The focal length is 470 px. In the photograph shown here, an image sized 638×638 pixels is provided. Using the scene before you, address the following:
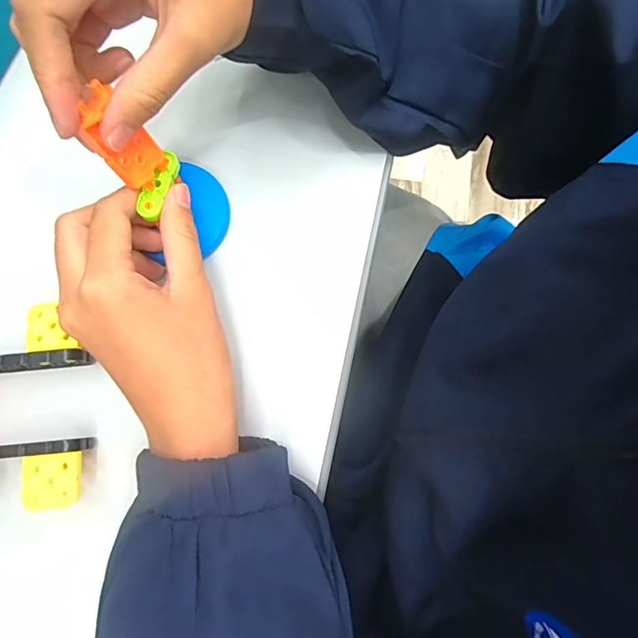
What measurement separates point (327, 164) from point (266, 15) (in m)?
0.097

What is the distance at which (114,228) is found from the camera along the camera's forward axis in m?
0.215

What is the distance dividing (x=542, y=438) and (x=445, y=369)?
7.3 centimetres

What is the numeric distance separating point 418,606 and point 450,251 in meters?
0.281

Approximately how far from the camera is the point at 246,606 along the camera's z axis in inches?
7.41

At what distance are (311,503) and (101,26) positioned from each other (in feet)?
0.803

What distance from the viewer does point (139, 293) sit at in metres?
0.205

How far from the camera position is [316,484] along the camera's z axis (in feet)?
0.831

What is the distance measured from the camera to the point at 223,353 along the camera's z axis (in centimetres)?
22.2

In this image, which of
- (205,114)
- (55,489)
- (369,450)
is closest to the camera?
(55,489)

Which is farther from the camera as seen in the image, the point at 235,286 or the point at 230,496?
the point at 235,286

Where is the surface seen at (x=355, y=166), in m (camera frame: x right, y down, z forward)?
(0.023, -0.096, 0.294)

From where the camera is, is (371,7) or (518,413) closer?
(371,7)

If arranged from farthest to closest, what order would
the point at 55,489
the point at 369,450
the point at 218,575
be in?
1. the point at 369,450
2. the point at 55,489
3. the point at 218,575

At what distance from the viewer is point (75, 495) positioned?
22.6 cm

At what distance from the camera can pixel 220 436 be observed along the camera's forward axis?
0.213 meters

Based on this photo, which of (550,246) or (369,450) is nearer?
(550,246)

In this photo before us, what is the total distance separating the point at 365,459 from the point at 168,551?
200 millimetres

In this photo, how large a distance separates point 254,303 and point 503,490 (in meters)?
0.183

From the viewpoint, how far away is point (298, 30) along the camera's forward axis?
21.9 cm

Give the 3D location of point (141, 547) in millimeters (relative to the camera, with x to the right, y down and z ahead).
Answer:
(-77, 99, 202)

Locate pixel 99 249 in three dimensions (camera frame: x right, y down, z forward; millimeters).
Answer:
(-97, -31, 206)

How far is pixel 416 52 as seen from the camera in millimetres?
264
